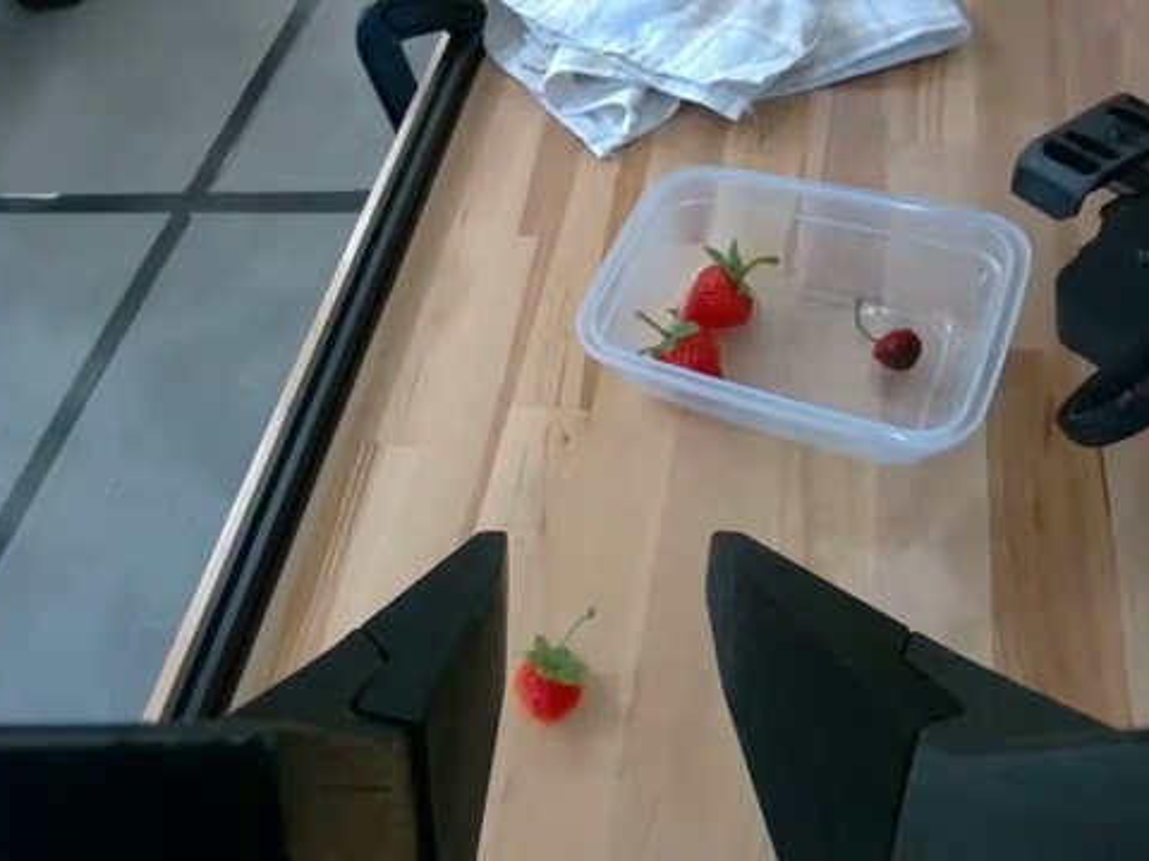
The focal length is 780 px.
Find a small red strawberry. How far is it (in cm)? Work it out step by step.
Pixel: (549, 680)
Opposite edges: (527, 660), (584, 668)
Apparent size = sqrt((584 - 527)^2 + (668 - 660)^2) = 58 px
True size: about 2.4 cm
Depth = focal length * true size / apparent size = 780 * 2.4 / 58 = 32.3 cm
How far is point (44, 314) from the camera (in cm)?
195.3
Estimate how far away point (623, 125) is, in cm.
47.5
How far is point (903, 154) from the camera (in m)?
0.421
